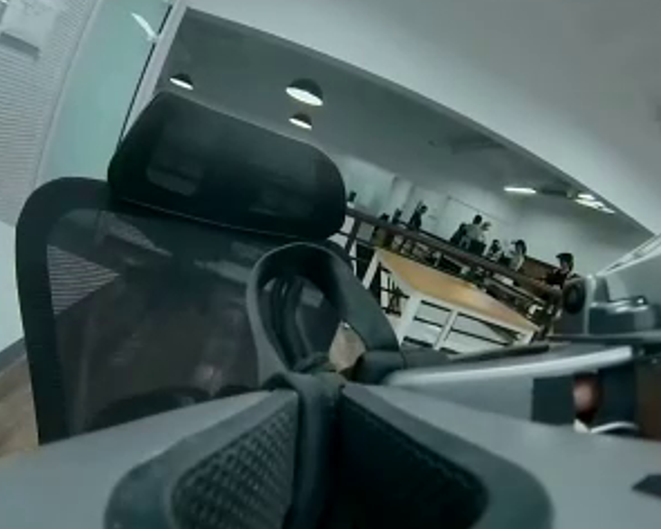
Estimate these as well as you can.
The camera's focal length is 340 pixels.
[request] Going by depth from the camera, is pixel column 525, row 285 the nearer one relative to pixel column 341, row 63? Reply YES or NO.
[reply] NO
[request] Going by depth from the camera, is pixel column 202, row 23 the nearer one relative to pixel column 99, row 218? Reply YES or NO.
[reply] NO
[request] Range to pixel column 511, row 52?
[reply] approx. 2.47 m
[request] Pixel column 525, row 285 to pixel column 511, row 52, how far?
[reply] approx. 2.65 m
